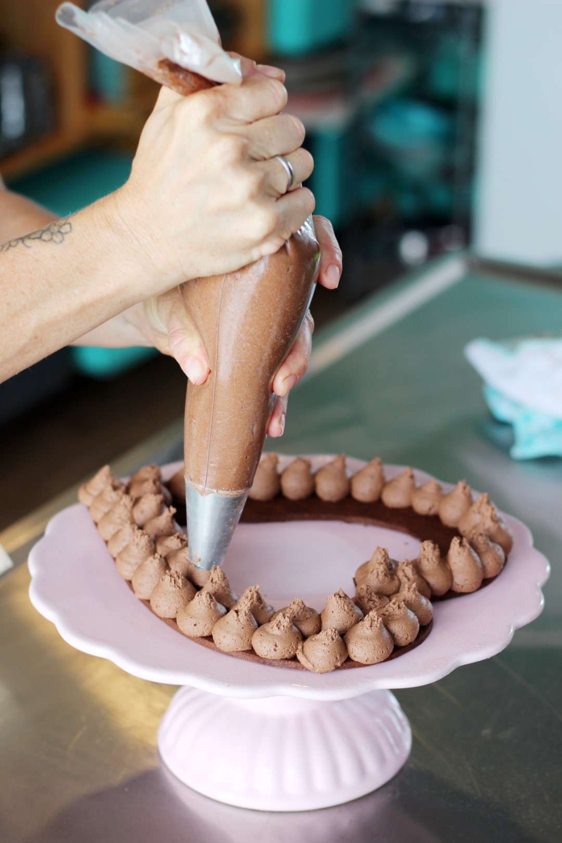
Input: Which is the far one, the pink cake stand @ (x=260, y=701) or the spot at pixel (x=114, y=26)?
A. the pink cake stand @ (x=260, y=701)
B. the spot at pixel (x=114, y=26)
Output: A
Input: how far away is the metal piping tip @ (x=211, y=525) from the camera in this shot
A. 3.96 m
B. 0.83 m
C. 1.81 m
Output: B
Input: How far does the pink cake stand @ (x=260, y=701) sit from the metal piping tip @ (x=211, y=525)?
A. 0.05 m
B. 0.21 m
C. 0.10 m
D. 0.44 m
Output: C
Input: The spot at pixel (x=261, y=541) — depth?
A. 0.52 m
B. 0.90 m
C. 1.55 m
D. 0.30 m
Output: B
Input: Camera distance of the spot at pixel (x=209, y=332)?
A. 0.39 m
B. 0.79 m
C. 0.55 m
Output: B
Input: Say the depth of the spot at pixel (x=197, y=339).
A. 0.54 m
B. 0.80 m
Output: B
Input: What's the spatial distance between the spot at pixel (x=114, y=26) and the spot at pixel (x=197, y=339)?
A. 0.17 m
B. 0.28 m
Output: A
